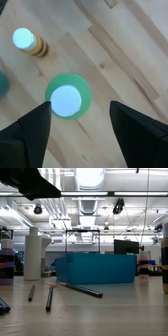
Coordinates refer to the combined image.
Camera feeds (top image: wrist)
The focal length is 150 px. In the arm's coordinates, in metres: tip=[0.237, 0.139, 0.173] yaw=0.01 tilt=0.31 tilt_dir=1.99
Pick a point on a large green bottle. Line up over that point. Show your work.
Large green bottle: pixel (66, 101)
Going straight down, the gripper lands at: (86, 97)
Error right in the picture ≈ -0.016 m
Error up in the picture ≈ 0.000 m
Picture right, in the arm's axes = (cos(yaw), sin(yaw)) = (cos(0.01), sin(0.01)) = (1.000, 0.010)
Picture up, in the arm's axes = (-sin(yaw), cos(yaw)) = (-0.010, 1.000)
Move = error right × picture right + error up × picture up = -0.016 × (1.000, 0.010) + 0.000 × (-0.010, 1.000) = (-0.016, 0.000) m
Target = tip + move = (0.237, 0.139) + (-0.016, 0.000) = (0.221, 0.139) m
Distance to move = √((-0.016)² + 0.000²) = 0.016 m
Lined up to begin with (within 0.02 m)? 0.016 < 0.02, so yes
